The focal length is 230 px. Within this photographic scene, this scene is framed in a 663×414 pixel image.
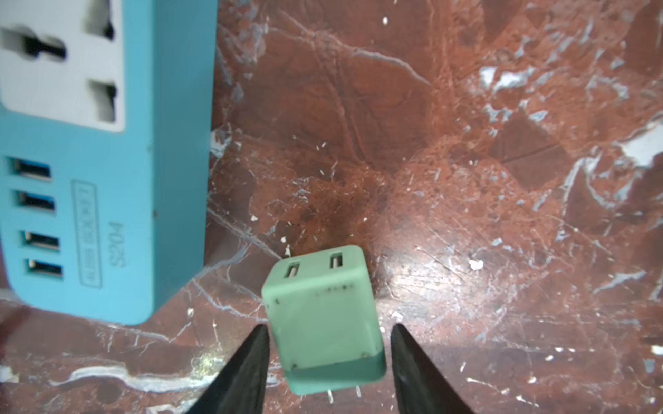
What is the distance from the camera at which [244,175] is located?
3.85 inches

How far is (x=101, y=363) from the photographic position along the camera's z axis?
0.125 m

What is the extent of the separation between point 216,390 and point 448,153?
0.108 m

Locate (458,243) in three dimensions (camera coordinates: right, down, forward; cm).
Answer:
(5.7, 1.6, 10.3)

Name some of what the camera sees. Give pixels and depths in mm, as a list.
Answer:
- green plug (320, 304): 82 mm

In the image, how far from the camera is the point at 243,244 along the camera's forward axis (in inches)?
4.15

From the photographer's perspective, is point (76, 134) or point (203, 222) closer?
point (76, 134)

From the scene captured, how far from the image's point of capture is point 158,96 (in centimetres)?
6.5

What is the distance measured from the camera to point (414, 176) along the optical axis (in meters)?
0.097

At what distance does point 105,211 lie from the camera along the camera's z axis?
0.071 meters

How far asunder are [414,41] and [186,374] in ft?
0.600

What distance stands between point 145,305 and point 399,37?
0.125 metres

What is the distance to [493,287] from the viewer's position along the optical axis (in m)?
0.108

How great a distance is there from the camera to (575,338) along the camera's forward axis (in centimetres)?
11.4

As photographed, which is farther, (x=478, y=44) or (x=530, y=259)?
(x=530, y=259)

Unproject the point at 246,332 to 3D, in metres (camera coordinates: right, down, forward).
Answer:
(-0.042, 0.060, 0.118)

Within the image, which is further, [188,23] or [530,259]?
[530,259]

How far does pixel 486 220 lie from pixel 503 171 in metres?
0.020
